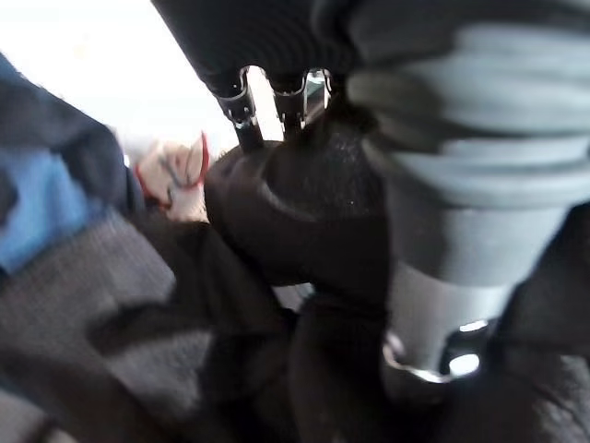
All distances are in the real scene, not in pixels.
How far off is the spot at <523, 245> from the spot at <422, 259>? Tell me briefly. It's about 2.1 cm.
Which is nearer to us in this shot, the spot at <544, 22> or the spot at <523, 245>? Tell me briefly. The spot at <544, 22> sits closer.
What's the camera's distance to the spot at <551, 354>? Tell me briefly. Around 7.1 cm.
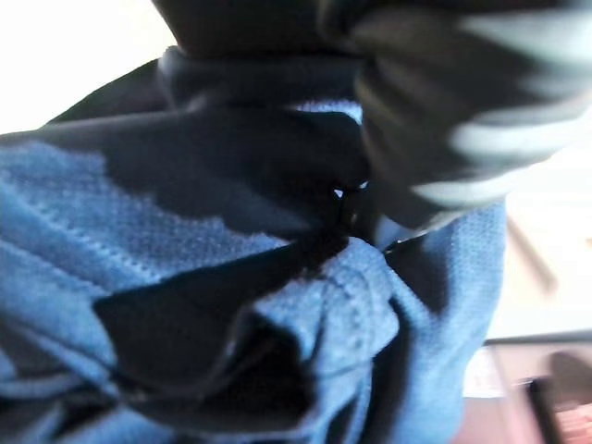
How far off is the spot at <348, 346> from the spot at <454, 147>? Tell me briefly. It's about 6.4 cm.
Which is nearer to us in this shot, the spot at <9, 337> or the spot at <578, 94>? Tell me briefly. The spot at <578, 94> sits closer.
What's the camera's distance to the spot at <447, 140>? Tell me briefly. Around 7.5 cm.
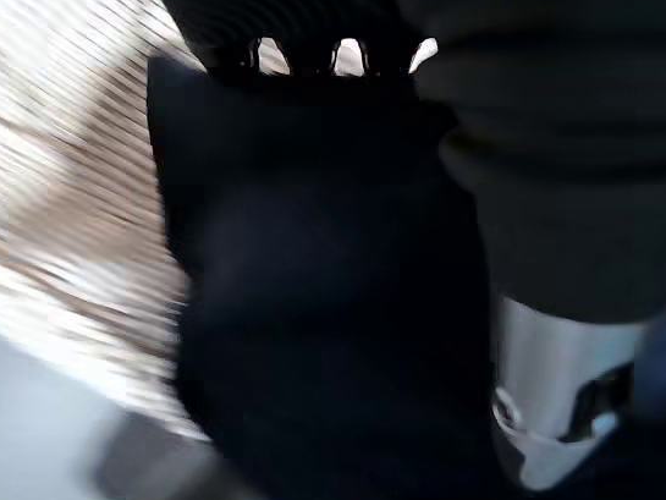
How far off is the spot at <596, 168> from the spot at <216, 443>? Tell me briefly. It's about 15.2 cm.
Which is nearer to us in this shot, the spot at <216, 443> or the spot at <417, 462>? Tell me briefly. The spot at <417, 462> sits closer.
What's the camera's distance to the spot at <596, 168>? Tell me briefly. Around 5.6 cm.
